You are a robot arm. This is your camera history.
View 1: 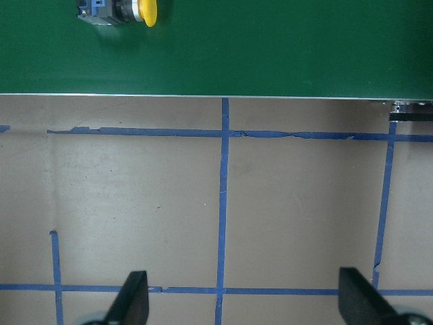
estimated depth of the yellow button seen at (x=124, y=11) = 13 inches
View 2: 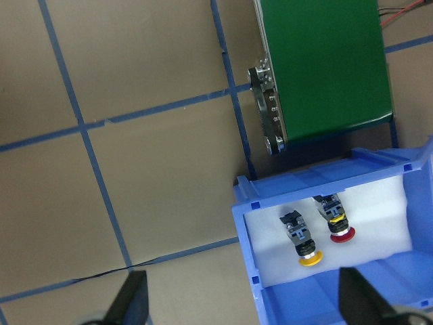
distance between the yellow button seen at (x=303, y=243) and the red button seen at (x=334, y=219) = 2 inches
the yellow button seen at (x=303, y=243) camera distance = 19 inches
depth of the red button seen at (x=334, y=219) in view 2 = 18 inches
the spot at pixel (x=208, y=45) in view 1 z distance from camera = 14 inches
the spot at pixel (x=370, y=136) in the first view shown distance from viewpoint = 18 inches
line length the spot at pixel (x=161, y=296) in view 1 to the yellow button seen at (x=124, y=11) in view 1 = 16 inches
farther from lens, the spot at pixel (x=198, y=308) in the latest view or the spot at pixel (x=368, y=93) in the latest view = the spot at pixel (x=198, y=308) in the latest view
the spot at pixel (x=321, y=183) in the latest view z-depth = 15 inches
